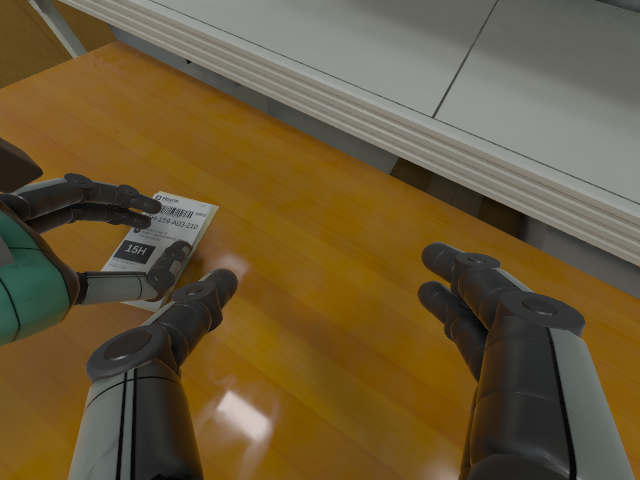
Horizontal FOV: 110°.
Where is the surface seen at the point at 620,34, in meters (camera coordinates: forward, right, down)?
(0.379, 0.504, -0.344)

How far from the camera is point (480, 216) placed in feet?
1.558

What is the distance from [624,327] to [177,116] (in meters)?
0.645

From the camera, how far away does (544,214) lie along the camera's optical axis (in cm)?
23.8

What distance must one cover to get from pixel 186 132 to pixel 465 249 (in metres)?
0.424

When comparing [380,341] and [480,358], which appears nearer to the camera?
[480,358]

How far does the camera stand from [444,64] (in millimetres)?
286

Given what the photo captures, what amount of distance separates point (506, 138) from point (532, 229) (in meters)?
0.328

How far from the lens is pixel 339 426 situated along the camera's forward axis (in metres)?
0.196

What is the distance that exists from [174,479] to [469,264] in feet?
0.349

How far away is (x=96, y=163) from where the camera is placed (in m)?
0.299

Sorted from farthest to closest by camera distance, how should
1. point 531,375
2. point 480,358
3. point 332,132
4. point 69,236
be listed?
1. point 332,132
2. point 69,236
3. point 480,358
4. point 531,375

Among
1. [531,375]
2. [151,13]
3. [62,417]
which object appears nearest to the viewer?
[531,375]

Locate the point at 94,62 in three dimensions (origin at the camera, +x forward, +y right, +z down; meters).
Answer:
(0.395, -0.394, -0.310)

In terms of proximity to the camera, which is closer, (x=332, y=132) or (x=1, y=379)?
(x=1, y=379)

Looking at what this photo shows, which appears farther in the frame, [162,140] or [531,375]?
[162,140]

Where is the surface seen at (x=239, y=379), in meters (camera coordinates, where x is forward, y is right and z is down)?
(0.205, -0.073, 0.127)

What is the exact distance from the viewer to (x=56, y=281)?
0.407ft

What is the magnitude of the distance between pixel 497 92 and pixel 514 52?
4.73 inches

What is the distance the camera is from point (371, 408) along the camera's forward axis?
20.4 centimetres

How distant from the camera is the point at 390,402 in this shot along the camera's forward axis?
0.207 m

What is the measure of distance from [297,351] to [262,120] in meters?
0.340

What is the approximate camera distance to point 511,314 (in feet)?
0.203
